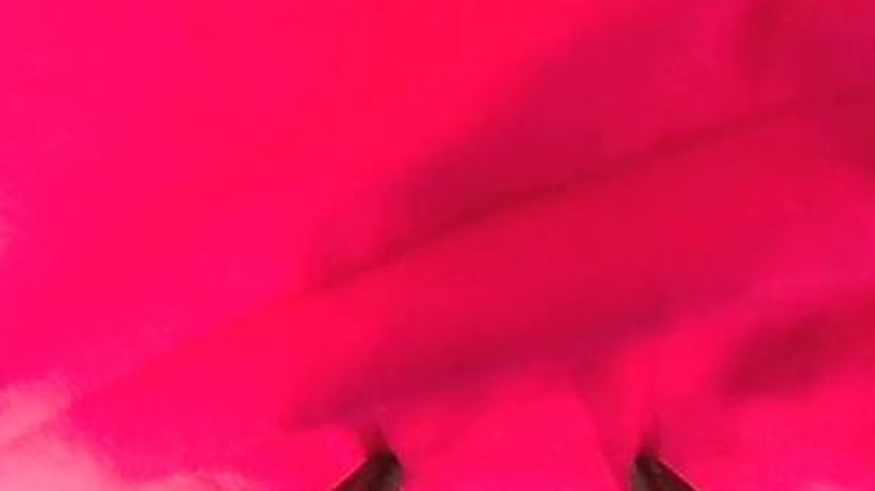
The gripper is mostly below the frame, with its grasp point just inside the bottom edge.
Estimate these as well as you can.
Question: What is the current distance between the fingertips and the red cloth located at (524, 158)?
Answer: Around 2.3 in, I'd say.

